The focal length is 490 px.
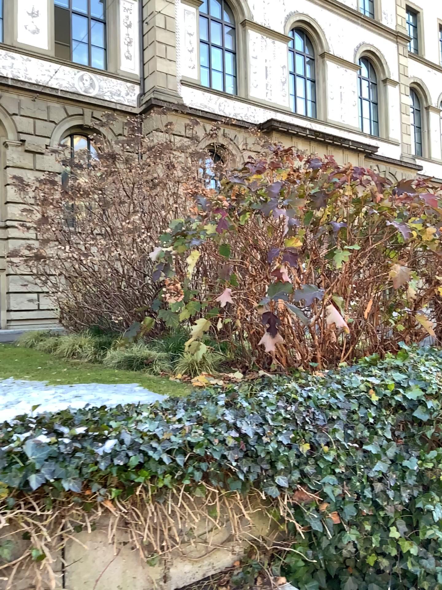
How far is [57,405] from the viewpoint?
2.27m

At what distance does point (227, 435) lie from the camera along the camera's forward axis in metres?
1.89

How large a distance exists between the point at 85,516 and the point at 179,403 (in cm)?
73

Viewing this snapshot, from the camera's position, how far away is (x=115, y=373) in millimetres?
4594

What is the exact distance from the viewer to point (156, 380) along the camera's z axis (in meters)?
4.11

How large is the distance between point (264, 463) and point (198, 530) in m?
0.35

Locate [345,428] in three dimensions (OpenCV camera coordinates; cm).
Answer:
(56, 63, 219)

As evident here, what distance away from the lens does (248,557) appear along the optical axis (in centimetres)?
194

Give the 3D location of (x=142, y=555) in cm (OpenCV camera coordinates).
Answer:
(-27, 94, 172)

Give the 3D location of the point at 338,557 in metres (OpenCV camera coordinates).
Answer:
(0.49, 1.12, 2.03)

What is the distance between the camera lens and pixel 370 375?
8.61 feet

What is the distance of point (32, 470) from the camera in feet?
4.95

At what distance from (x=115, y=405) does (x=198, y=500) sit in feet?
2.05

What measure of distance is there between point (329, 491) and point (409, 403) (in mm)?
775

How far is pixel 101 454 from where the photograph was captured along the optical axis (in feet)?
5.31

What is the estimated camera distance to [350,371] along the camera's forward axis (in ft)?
8.93

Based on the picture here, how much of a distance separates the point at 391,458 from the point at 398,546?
1.19 feet
